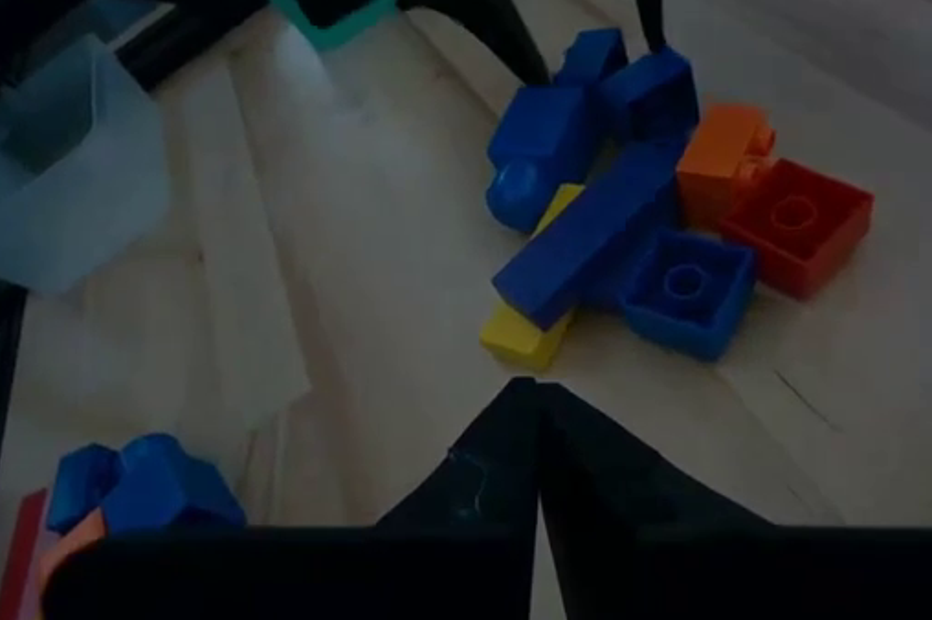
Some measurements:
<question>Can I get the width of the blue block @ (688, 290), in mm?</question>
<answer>35 millimetres</answer>
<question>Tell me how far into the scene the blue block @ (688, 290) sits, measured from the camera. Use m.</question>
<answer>0.194 metres</answer>
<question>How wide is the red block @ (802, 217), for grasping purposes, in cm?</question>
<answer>3.6 centimetres</answer>
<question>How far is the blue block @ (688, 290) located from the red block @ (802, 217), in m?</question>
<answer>0.043 metres</answer>
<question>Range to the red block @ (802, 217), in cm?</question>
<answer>19.0 centimetres</answer>
